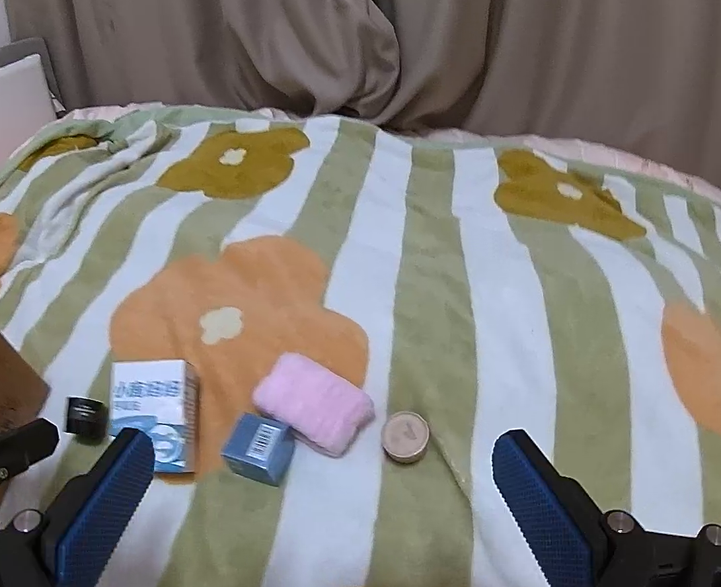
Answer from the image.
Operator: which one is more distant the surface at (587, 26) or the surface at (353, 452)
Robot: surface at (587, 26)
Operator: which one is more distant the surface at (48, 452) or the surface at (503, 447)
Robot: surface at (48, 452)
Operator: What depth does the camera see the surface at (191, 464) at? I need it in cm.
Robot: 26.1
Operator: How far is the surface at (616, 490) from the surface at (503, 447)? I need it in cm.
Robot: 23.6
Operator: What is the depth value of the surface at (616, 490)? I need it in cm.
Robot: 24.0
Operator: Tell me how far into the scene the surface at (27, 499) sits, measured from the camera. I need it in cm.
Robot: 22.1
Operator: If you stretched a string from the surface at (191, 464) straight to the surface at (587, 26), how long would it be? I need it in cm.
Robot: 102.3
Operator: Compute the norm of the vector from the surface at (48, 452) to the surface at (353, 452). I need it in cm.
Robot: 21.0
